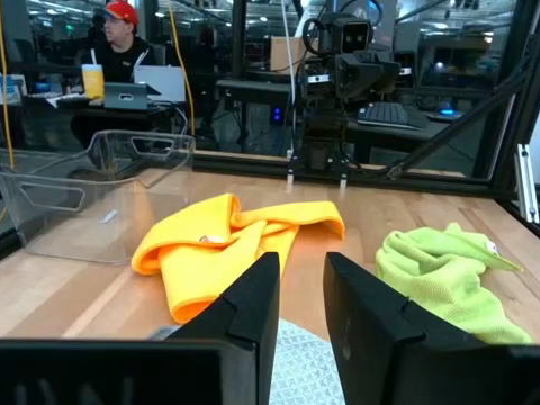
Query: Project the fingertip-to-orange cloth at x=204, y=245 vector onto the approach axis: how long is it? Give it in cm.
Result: About 27.9 centimeters
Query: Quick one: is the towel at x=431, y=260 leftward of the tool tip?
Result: Nope
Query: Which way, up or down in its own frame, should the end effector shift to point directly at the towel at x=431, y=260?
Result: Down
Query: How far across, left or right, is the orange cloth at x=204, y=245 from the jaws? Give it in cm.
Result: 8.7 centimeters to the left
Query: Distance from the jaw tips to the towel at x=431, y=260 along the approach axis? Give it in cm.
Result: About 27.4 centimeters
